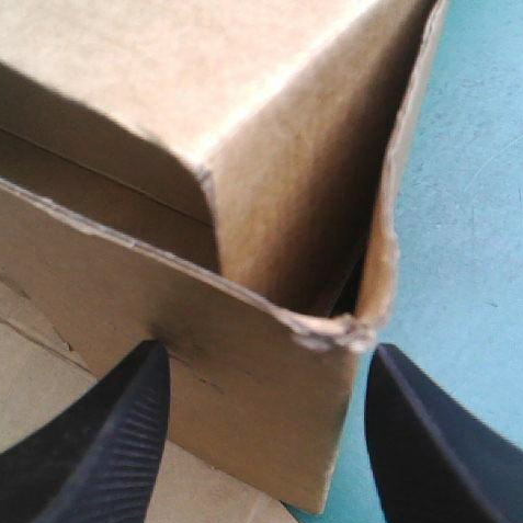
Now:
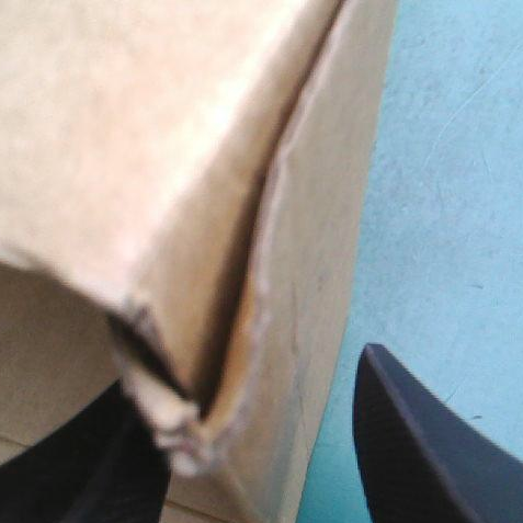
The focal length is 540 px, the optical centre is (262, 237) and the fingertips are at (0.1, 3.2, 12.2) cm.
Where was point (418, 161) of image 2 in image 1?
[458, 187]
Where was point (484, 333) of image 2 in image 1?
[490, 346]
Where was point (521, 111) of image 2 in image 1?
out of view
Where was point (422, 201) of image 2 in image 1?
[455, 222]
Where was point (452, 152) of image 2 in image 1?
[491, 184]
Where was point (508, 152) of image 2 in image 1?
out of view
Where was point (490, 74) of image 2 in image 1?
out of view
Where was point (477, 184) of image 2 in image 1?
[509, 216]
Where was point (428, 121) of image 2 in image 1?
[474, 153]
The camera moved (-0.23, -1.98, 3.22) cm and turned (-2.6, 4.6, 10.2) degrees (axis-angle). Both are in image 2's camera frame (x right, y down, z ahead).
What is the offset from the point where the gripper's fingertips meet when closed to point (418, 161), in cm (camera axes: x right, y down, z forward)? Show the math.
Same point in image 1: (458, 187)
Lens distortion: small
Corrected for the turn = (458, 187) rotated by (2.6, -4.6, -10.2) degrees = (398, 134)
Shift in y = 134 - 161 = -27 px
Pixels from centre = 134 - 237 = -103 px
Depth = (focal length · move down - pixels from centre · move ahead) / shift = (540 · (-1.98) - (-103) · 3.22) / (-27) = (-1069.2 - (-331.66)) / (-27) = -737.54 / (-27) = 27.3 cm
Right of the camera = (x - centre x) · depth / focal length = (418 - 262) · 27.3 / 540 = 7.9 cm
Down from the camera = (y - centre y) · depth / focal length = (161 - 237) · 27.3 / 540 = -3.8 cm
From the fingertips = (right, down, depth) - fingertips = (7.9, -3.8, 27.3) - (0.1, 3.2, 12.2) = (7.8, -7.0, 15.1) cm
Between the fingers? no
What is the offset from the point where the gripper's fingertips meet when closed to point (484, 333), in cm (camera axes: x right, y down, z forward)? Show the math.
Same point in image 1: (490, 346)
Lens distortion: small
Corrected for the turn = (490, 346) rotated by (2.6, -4.6, -10.2) degrees = (452, 281)
Shift in y = 281 - 333 = -52 px
Pixels from centre = 281 - 237 = 44 px
Depth = (focal length · move down - pixels from centre · move ahead) / shift = (540 · (-1.98) - 44 · 3.22) / (-52) = (-1069.2 - 141.68) / (-52) = -1210.88 / (-52) = 23.3 cm
Right of the camera = (x - centre x) · depth / focal length = (484 - 262) · 23.3 / 540 = 9.6 cm
Down from the camera = (y - centre y) · depth / focal length = (333 - 237) · 23.3 / 540 = 4.1 cm
From the fingertips = (right, down, depth) - fingertips = (9.6, 4.1, 23.3) - (0.1, 3.2, 12.2) = (9.5, 0.9, 11.1) cm
Between the fingers? no
